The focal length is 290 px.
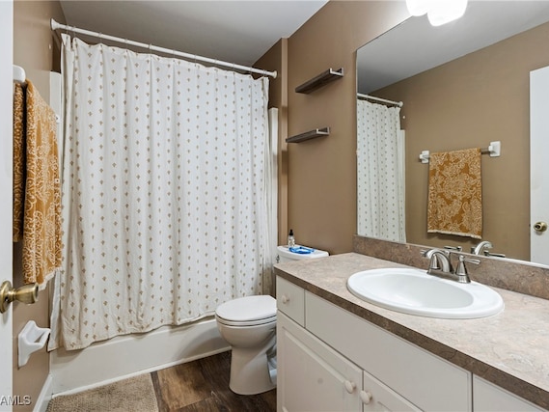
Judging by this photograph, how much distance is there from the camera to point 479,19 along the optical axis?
119cm

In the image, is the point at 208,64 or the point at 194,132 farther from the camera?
the point at 208,64

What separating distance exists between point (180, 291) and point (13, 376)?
0.98 metres

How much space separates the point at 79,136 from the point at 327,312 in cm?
172

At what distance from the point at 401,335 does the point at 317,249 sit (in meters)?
1.28

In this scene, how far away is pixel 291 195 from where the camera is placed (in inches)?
93.3

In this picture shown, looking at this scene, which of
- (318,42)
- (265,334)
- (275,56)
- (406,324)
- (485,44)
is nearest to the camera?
(406,324)

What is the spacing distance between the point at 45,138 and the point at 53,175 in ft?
0.73

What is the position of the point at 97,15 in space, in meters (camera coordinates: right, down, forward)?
(-1.28, -1.38, 2.06)

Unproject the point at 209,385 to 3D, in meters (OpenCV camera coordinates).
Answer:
(-0.41, 1.14, 1.81)

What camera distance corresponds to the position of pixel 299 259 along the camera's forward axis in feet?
6.30

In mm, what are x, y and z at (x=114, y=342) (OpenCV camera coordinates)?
(-1045, 888, 1857)

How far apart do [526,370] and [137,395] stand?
1.93 metres

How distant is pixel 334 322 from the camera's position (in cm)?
103

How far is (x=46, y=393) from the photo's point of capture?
1.57 metres

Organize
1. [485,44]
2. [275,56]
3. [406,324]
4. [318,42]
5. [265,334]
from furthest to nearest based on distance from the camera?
[275,56], [318,42], [265,334], [485,44], [406,324]

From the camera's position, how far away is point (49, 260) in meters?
1.21

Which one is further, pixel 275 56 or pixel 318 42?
pixel 275 56

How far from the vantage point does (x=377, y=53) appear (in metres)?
1.59

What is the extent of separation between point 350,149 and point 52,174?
1572 millimetres

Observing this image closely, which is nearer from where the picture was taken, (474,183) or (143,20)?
(474,183)

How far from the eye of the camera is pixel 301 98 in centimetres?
220

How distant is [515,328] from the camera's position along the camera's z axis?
2.43 feet
